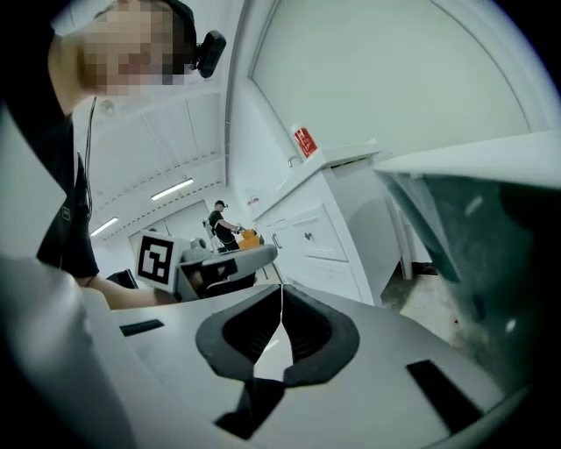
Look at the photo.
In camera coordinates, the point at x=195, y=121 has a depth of 1.826 meters.
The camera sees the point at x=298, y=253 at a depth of 0.742 meters.
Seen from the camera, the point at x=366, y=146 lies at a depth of 0.468 meters.
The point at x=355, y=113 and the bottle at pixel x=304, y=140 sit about 0.572 meters from each other.
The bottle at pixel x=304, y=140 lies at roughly 0.466 meters from the camera.
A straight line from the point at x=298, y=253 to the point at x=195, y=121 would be 2.854 meters long.
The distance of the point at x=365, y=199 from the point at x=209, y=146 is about 3.507 meters.
